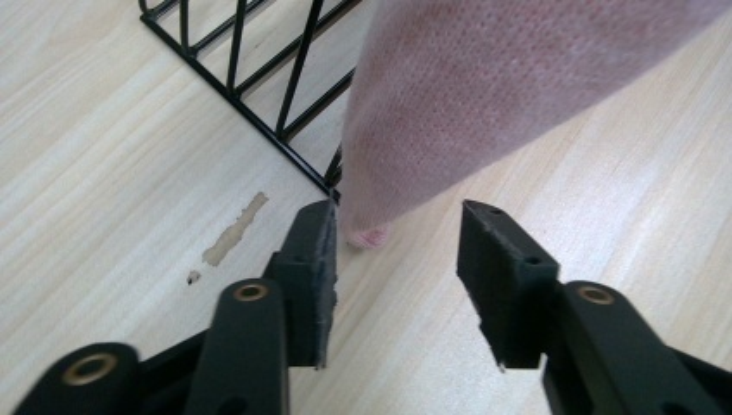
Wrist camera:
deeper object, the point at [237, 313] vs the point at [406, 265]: the point at [406, 265]
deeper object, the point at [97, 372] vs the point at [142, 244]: the point at [142, 244]
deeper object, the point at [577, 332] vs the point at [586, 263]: the point at [586, 263]
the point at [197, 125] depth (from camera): 7 inches
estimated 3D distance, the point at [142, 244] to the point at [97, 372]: 5 inches
